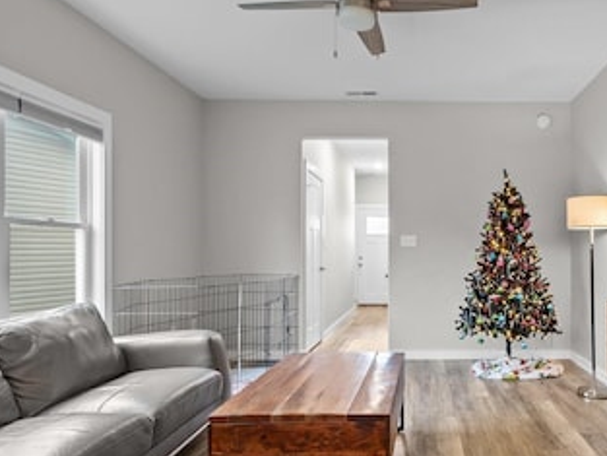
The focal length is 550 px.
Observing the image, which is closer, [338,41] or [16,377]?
[16,377]

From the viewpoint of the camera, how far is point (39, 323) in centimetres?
300

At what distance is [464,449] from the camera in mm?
2932

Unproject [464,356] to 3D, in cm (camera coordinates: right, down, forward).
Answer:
(161, 128, 530)

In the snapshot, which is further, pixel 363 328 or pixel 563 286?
pixel 363 328

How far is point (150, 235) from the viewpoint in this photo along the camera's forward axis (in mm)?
4965

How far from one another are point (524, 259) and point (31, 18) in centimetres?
390

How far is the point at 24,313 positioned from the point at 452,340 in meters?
3.57

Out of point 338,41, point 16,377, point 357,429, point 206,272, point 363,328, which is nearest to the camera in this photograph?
point 357,429

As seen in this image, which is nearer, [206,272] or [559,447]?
[559,447]

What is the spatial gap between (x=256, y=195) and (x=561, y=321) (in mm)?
3343

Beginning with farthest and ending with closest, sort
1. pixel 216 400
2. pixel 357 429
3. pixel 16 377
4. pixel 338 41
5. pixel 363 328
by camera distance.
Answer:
1. pixel 363 328
2. pixel 338 41
3. pixel 216 400
4. pixel 16 377
5. pixel 357 429

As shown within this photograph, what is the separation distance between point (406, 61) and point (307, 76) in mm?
976

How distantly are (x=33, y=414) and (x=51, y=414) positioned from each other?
0.33 ft

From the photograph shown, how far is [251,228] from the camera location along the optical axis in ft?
19.4

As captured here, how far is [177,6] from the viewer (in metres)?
3.75

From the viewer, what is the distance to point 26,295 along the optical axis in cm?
364

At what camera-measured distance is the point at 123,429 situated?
242 centimetres

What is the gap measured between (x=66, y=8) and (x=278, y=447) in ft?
10.1

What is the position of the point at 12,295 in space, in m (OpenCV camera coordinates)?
(-1.55, 0.38, 3.52)

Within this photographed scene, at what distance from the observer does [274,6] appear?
283 cm

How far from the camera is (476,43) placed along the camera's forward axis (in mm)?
3873

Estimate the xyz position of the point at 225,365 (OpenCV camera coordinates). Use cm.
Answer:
(-43, 83, 351)
